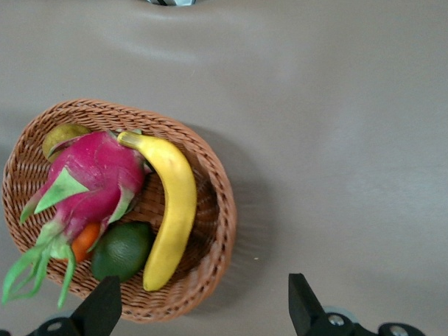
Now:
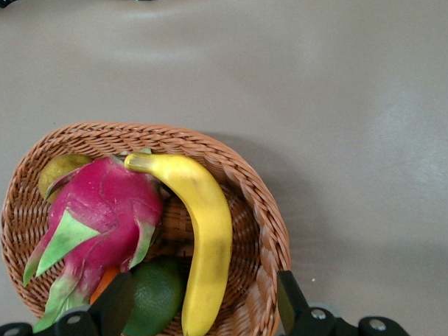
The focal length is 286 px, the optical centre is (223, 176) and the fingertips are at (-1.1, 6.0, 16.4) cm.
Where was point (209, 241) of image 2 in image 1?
[175, 212]
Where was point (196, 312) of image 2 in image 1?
[156, 267]
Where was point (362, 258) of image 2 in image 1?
[296, 244]
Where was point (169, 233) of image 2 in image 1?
[146, 204]
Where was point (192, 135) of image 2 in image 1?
[176, 125]
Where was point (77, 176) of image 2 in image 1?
[77, 142]
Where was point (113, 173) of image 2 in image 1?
[107, 145]
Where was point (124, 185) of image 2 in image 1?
[115, 156]
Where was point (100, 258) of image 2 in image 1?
[85, 211]
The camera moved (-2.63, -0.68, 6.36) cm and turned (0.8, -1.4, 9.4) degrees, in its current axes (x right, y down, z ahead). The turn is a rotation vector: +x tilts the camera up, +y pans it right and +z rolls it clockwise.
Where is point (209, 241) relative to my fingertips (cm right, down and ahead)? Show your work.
In image 1: (175, 212)
Lens distortion: small
With the camera's turn undone = (175, 212) rotated by (-0.8, 1.4, -9.4) degrees = (189, 223)
Shift in x = 189 - 209 = -20 px
Pixels from centre = 189 - 223 = -34 px
Depth = (focal length * move right - pixels from centre * move ahead) / shift = (286 * (-2.63) - (-34) * 6.36) / (-20) = (-752.18 - (-216.24)) / (-20) = -535.94 / (-20) = 26.8 cm
Right of the camera = (x - centre x) * depth / focal length = (209 - 223) * 26.8 / 286 = -1.3 cm
Down from the camera = (y - centre y) * depth / focal length = (241 - 176) * 26.8 / 286 = 6.1 cm
Offset = (right, down, depth) - fingertips = (-1.3, 6.1, 26.8) - (-1.1, 6.0, 16.4) = (-0.2, 0.1, 10.4) cm
Between the fingers? no
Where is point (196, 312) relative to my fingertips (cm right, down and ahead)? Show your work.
In image 1: (156, 267)
Lens distortion: small
With the camera's turn undone = (156, 267) rotated by (-0.8, 1.4, -9.4) degrees = (179, 280)
Shift in y = 280 - 312 = -32 px
Pixels from centre = 280 - 176 = 104 px
Depth = (focal length * move down - pixels from centre * move ahead) / shift = (286 * (-0.68) - 104 * 6.36) / (-32) = (-194.48 - 661.44) / (-32) = -855.92 / (-32) = 26.7 cm
Right of the camera = (x - centre x) * depth / focal length = (196 - 223) * 26.7 / 286 = -2.5 cm
Down from the camera = (y - centre y) * depth / focal length = (312 - 176) * 26.7 / 286 = 12.7 cm
Offset = (right, down, depth) - fingertips = (-2.5, 12.7, 26.7) - (-1.1, 6.0, 16.4) = (-1.4, 6.7, 10.3) cm
Between the fingers? no
